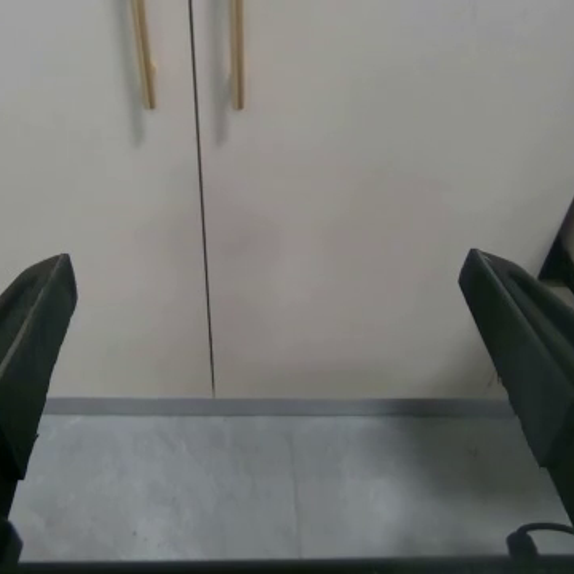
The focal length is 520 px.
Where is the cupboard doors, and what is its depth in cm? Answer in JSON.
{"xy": [362, 192], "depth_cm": 55.9}
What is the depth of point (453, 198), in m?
0.563
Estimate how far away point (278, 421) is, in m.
0.877
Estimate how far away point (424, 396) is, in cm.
77.9
